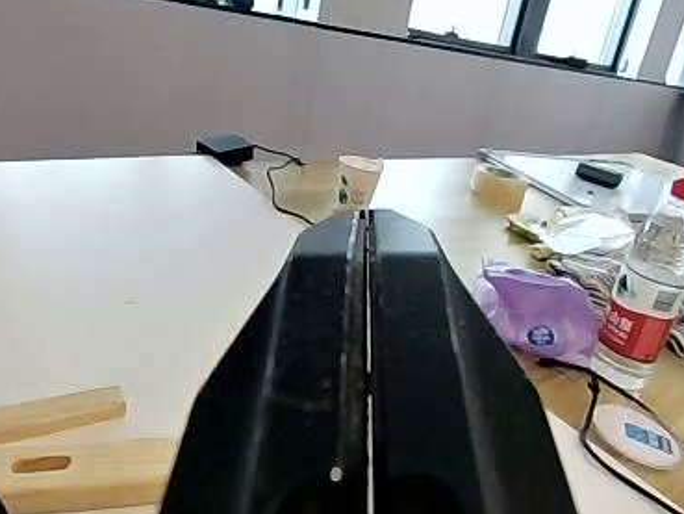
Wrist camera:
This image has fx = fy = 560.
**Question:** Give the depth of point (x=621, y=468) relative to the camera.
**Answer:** Around 45 cm

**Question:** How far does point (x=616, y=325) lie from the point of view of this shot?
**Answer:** Around 57 cm

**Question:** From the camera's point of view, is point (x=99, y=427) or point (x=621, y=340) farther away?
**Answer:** Point (x=621, y=340)

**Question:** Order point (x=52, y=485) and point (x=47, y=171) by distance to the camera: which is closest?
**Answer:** Point (x=52, y=485)

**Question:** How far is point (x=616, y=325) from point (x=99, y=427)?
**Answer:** Around 48 cm

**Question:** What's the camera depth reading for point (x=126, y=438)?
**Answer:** Around 40 cm

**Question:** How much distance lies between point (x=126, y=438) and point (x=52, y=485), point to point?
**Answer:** Around 6 cm

